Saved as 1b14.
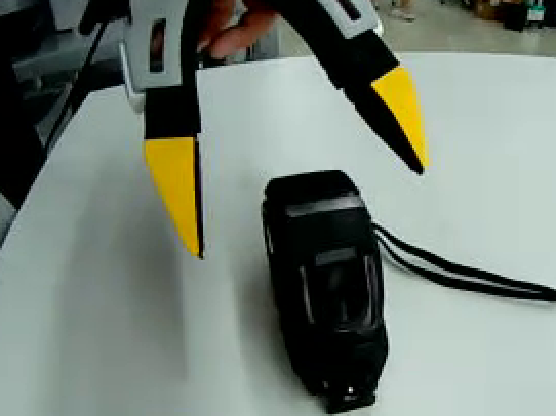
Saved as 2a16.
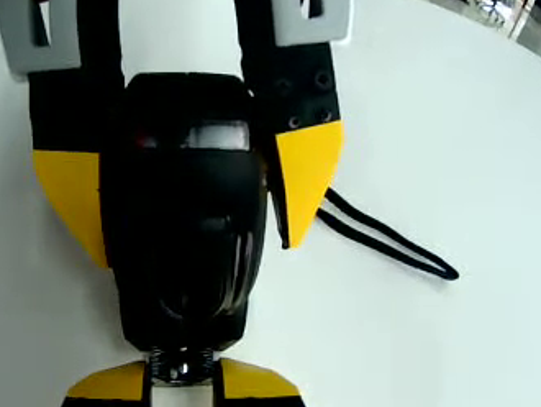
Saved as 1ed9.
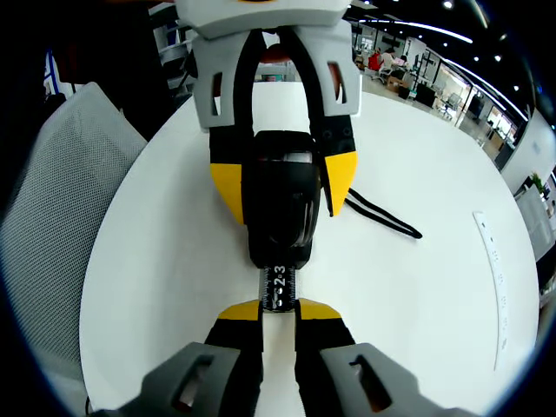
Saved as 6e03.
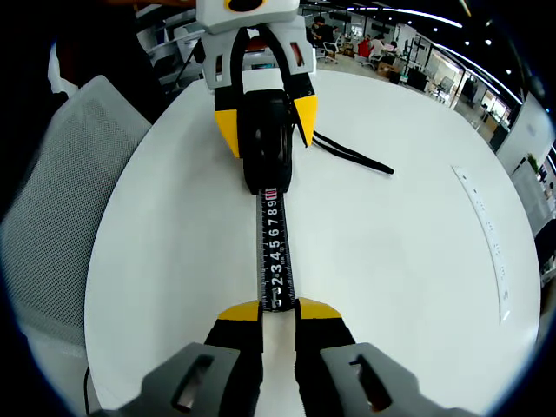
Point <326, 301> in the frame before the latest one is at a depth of 0.130 m.
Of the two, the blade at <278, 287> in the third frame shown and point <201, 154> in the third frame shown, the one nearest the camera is the blade at <278, 287> in the third frame shown.
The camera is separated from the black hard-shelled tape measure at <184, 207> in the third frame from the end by 0.088 m.
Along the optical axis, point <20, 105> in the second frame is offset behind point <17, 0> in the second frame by 0.122 m.
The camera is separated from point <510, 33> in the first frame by 3.534 m.
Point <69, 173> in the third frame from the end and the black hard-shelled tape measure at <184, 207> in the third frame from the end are 0.036 m apart.
